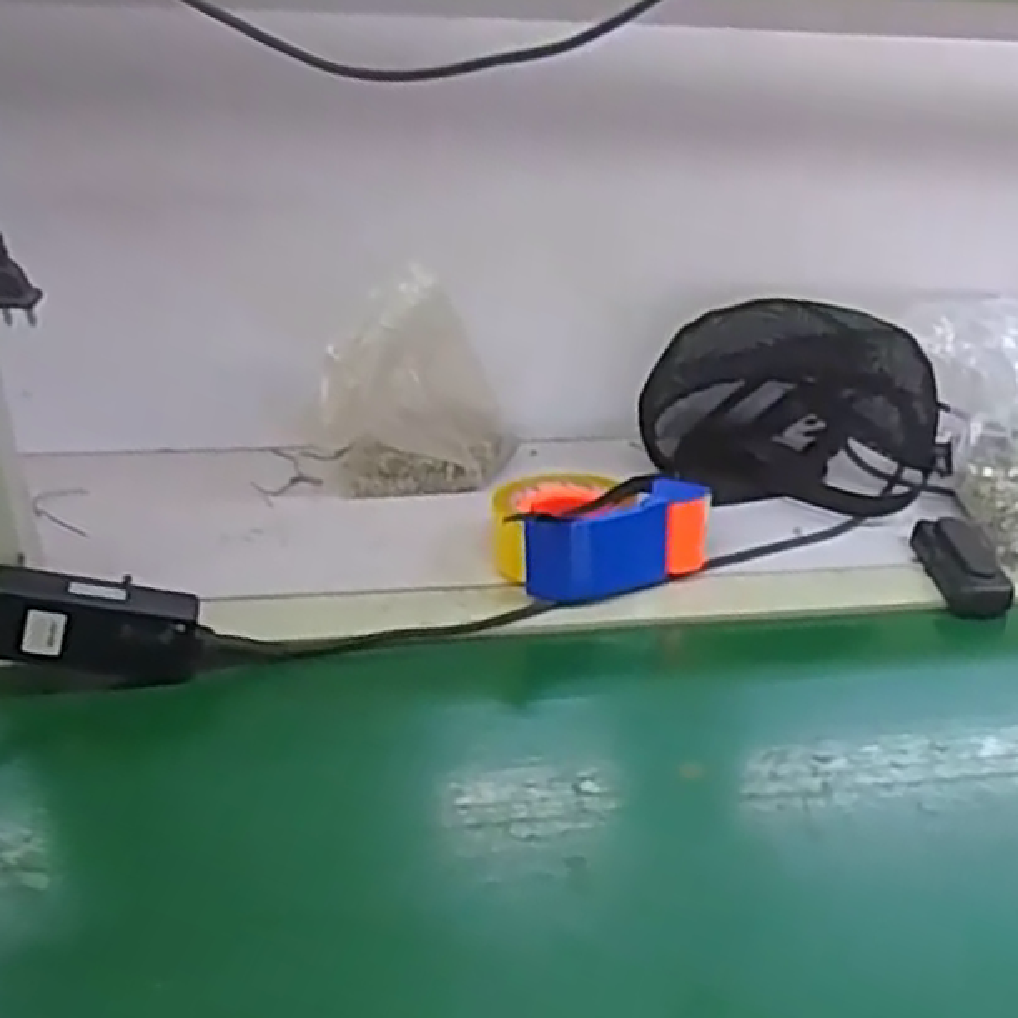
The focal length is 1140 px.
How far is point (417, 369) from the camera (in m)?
0.865
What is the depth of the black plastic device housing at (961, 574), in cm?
87.6
